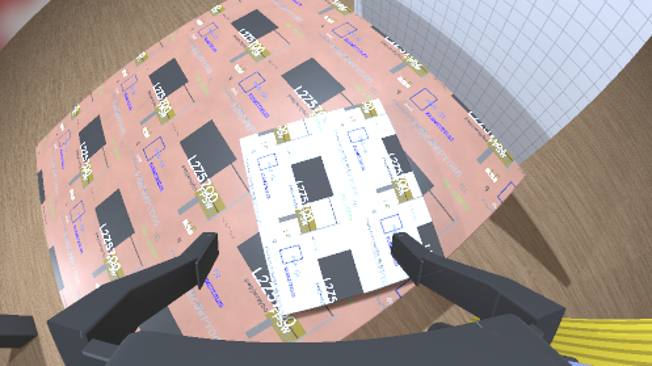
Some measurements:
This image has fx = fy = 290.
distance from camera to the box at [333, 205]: 38 centimeters
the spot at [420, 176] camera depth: 41 centimeters
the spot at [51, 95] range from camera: 138 centimeters
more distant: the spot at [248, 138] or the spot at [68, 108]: the spot at [68, 108]
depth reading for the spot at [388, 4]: 74 centimeters
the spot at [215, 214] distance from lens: 41 centimeters
